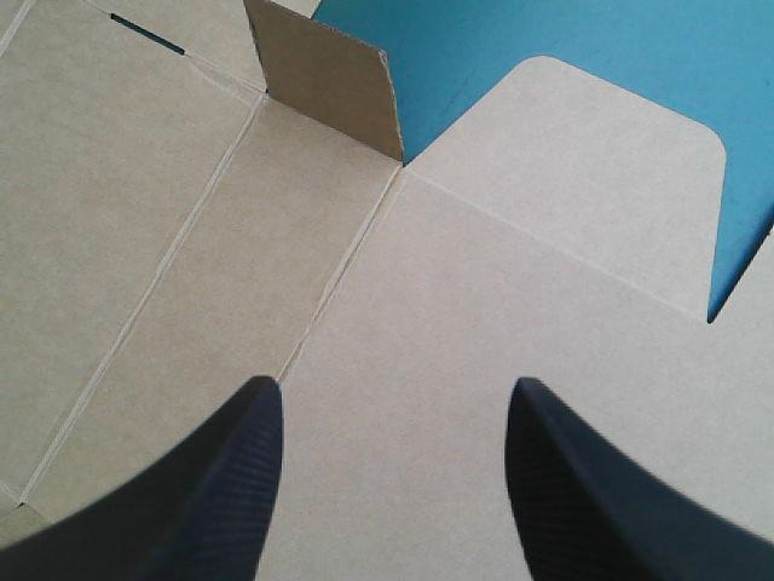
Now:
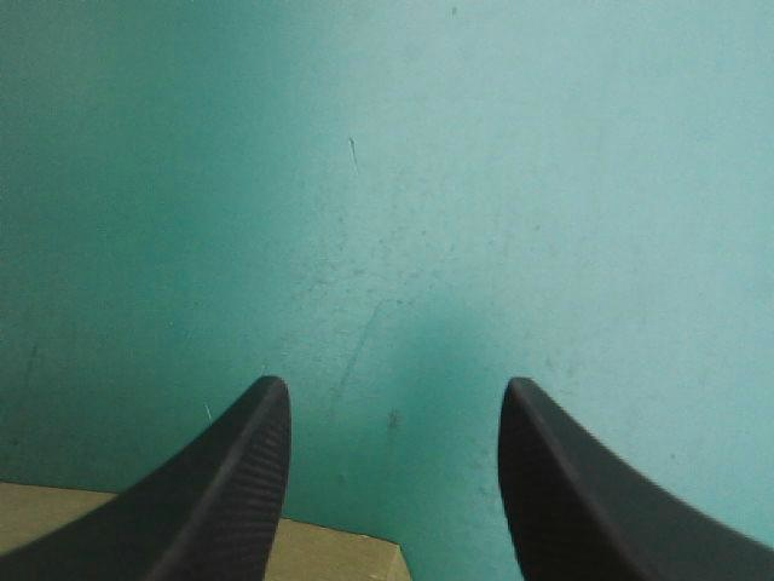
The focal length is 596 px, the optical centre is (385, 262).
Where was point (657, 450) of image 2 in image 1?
out of view
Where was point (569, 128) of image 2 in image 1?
out of view
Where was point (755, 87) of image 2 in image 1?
out of view
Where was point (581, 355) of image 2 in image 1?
out of view
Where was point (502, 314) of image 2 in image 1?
out of view
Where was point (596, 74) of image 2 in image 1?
out of view
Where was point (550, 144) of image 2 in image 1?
out of view
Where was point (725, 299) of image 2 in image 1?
out of view
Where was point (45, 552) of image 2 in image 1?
on the gripper
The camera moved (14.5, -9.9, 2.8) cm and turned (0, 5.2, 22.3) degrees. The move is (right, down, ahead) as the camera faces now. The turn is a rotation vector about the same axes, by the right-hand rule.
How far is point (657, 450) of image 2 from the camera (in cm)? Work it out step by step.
In image 1: out of view, so can't triangulate
Depth ≈ 28.9 cm
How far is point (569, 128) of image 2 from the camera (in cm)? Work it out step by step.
In image 1: out of view, so can't triangulate
Depth ≈ 30.9 cm
